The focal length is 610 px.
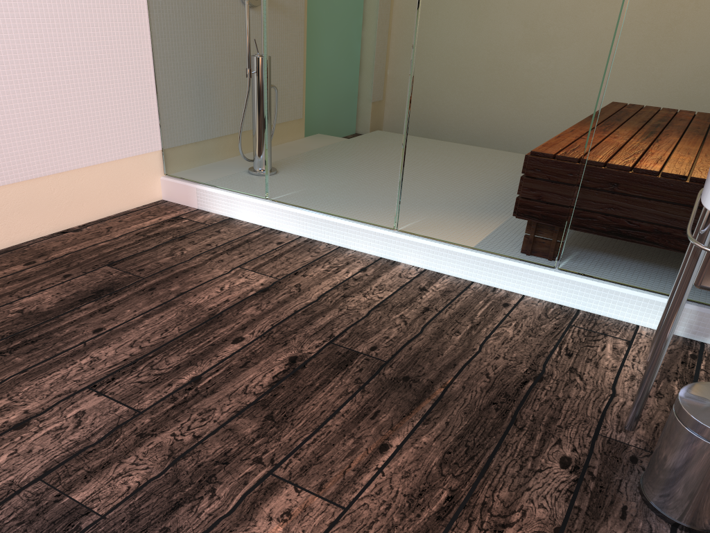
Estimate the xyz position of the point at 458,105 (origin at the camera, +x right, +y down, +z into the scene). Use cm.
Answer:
(38, -69, 228)

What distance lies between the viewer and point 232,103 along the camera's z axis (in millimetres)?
2804

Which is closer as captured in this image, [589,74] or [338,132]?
[589,74]

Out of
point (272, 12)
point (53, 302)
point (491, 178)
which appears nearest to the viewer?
point (53, 302)

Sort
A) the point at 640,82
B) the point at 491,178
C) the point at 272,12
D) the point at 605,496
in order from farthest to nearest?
1. the point at 272,12
2. the point at 491,178
3. the point at 640,82
4. the point at 605,496

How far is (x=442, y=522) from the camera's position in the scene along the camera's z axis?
54.0 inches

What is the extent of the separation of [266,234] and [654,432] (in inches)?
72.2

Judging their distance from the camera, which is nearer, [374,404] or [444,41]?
[374,404]

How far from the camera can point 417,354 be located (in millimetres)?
1984

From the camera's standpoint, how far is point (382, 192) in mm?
2587

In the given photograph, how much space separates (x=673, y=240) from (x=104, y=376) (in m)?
1.88

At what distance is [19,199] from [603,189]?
2301 mm

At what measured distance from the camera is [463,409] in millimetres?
1737

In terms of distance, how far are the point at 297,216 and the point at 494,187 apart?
0.94 meters

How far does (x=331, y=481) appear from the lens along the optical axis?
1.46 meters

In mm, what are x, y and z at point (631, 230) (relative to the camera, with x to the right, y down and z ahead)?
(963, -210, 2141)

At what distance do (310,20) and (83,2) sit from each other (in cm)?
97

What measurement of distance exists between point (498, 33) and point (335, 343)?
1203mm

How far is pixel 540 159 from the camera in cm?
220

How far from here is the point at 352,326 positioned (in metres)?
2.12

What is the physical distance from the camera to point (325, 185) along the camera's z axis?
107 inches

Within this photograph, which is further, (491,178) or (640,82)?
(491,178)

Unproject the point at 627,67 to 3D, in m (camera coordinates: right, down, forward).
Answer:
(0.87, -0.71, 1.96)
